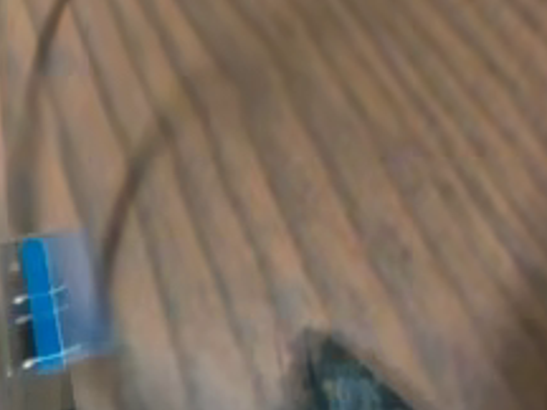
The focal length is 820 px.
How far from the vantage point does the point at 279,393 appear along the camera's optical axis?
0.17 meters

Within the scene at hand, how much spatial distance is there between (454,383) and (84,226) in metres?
0.09

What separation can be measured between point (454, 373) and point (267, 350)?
3.6 centimetres

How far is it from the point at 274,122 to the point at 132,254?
0.05m

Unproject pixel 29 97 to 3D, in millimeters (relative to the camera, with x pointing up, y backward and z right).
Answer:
(30, -226, -69)

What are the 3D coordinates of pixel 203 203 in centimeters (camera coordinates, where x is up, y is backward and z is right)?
(0.0, -19.5, -1.7)

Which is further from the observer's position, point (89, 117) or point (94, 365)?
point (89, 117)

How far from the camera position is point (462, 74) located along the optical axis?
7.19 inches

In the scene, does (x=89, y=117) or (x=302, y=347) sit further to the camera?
(x=89, y=117)

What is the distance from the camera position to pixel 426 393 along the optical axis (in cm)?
16.5

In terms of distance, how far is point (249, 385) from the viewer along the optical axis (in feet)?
0.58

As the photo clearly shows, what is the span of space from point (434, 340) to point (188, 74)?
0.09m

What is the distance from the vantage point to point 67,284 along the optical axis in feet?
0.66

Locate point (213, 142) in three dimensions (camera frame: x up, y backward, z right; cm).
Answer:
(1.5, -19.9, -1.5)

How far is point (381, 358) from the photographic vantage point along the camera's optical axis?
17.0cm

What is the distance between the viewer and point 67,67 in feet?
0.73

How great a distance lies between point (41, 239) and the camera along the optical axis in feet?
0.68

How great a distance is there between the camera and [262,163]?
193mm

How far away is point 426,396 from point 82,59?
4.87 inches

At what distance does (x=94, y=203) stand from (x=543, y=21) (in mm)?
108
